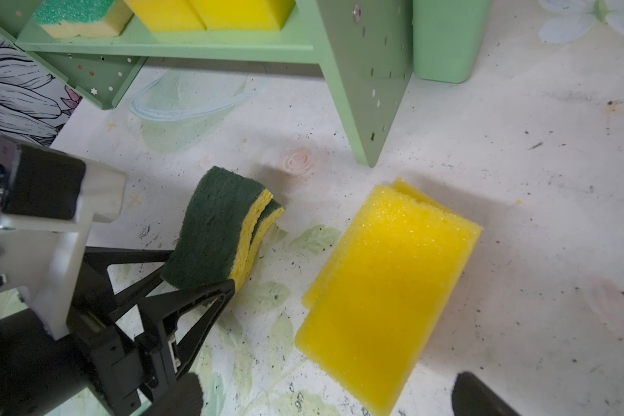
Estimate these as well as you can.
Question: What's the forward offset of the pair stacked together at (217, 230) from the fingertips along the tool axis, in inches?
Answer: 6.1 in.

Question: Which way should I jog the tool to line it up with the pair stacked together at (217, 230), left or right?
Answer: Left.

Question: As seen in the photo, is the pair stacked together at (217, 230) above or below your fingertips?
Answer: Above.

